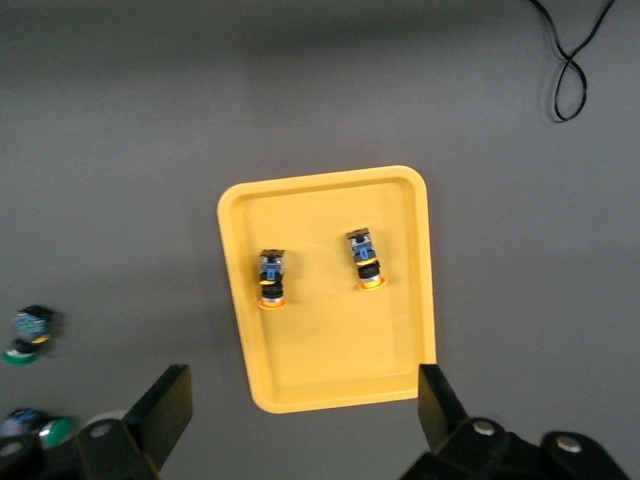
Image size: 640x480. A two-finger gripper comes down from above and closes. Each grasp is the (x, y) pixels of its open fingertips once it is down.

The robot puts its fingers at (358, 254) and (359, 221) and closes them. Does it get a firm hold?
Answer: No

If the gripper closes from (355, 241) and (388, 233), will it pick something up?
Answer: No

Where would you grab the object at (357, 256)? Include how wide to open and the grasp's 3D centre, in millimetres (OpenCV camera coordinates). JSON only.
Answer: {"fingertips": [[346, 261], [383, 252]], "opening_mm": 53, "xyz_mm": [57, 21, 526]}

